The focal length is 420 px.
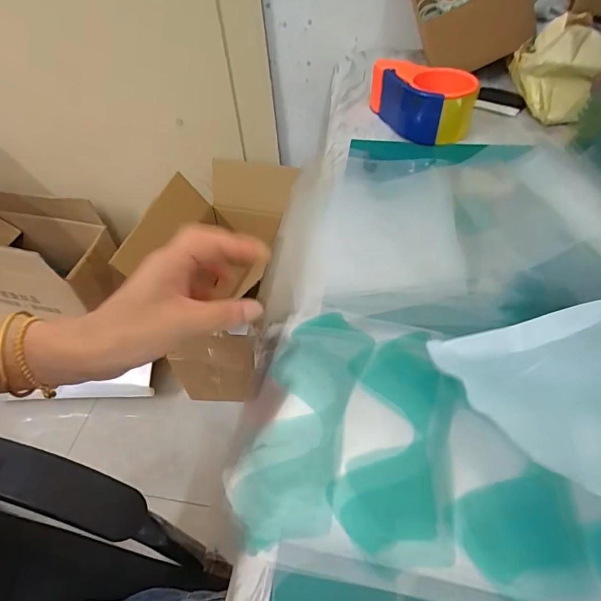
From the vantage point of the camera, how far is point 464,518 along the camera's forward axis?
24.2cm

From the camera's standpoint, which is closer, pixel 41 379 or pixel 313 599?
pixel 313 599

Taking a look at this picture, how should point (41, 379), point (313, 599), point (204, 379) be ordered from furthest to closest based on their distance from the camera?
point (204, 379) > point (41, 379) > point (313, 599)

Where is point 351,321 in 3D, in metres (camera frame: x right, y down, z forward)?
(0.042, 0.018, 0.348)

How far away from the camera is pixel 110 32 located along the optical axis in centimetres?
79.5

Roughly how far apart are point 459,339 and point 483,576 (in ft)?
0.464

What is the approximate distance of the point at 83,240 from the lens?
1.135 m

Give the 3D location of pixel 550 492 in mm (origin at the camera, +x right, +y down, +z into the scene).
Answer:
(149, 115, 249)

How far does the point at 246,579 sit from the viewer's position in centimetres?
23.5

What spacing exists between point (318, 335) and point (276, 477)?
11.4 cm

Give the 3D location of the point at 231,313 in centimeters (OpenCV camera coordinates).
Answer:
(-4.7, 0.9, 28.2)

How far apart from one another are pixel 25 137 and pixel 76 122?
0.197m

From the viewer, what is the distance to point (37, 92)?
1001mm

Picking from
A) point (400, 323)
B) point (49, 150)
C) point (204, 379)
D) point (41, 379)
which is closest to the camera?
point (41, 379)

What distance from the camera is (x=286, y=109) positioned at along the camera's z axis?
88.8 cm

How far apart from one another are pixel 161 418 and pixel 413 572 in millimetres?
1058

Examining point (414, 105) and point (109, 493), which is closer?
point (109, 493)

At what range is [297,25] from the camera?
28.70 inches

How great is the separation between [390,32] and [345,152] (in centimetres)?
35.5

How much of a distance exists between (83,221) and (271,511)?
1.023 metres

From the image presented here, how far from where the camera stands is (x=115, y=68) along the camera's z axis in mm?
863

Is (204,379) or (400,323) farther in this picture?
(204,379)

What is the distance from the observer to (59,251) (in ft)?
3.991
